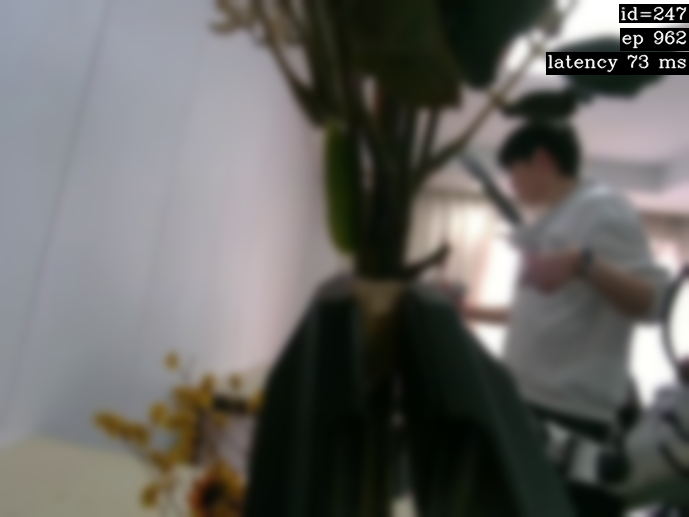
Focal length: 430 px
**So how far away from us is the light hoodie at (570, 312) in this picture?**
roughly 1.049 m

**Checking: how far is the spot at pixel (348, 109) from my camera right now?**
roughly 0.089 m

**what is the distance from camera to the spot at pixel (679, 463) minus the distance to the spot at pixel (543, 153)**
roughly -0.852 m

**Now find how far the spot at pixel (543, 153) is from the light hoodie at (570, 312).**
roughly 0.445 m

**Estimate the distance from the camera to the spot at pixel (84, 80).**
roughly 0.750 m

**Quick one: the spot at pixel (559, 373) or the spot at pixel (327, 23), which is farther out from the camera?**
the spot at pixel (559, 373)

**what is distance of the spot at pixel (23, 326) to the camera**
roughly 0.698 m

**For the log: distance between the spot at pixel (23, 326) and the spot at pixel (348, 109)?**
roughly 0.824 m

